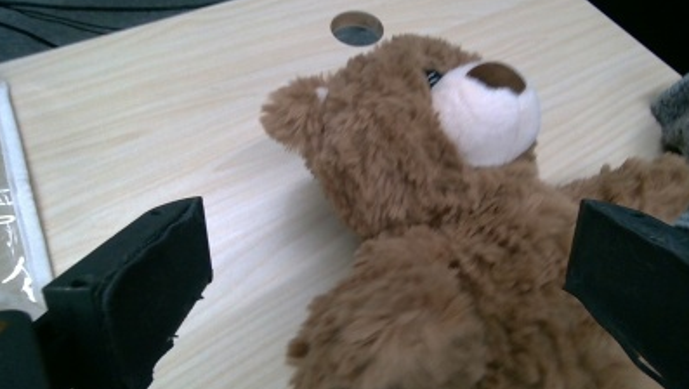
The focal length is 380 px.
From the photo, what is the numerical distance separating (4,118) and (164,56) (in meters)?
0.12

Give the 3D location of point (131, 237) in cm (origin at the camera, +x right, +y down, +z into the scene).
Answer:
(-4.1, 0.8, 7.3)

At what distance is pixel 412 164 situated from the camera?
177 millimetres

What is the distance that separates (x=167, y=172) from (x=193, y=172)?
18 millimetres

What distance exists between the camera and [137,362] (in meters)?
0.07

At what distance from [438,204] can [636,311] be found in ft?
0.34

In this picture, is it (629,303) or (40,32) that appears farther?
(40,32)

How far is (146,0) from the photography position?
1297 mm

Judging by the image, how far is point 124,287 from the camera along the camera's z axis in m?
0.06

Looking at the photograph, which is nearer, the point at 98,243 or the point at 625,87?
the point at 98,243

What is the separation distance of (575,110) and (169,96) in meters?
0.34

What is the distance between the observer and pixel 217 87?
308 mm

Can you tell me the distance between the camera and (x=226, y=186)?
26.6 cm

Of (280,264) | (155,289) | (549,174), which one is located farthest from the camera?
(549,174)

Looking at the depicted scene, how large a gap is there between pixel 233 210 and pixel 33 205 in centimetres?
12.9

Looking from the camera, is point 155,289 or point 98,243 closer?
point 155,289

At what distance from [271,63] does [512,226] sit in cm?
24.5

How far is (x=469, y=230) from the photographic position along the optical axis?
0.553 ft

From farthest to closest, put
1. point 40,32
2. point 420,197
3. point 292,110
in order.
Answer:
1. point 40,32
2. point 292,110
3. point 420,197

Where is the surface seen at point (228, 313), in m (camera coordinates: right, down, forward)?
(-0.069, 0.071, 0.227)

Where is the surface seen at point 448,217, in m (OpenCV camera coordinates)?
(0.048, 0.011, 0.174)

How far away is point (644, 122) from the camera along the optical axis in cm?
31.7

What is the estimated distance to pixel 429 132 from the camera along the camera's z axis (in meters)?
0.18
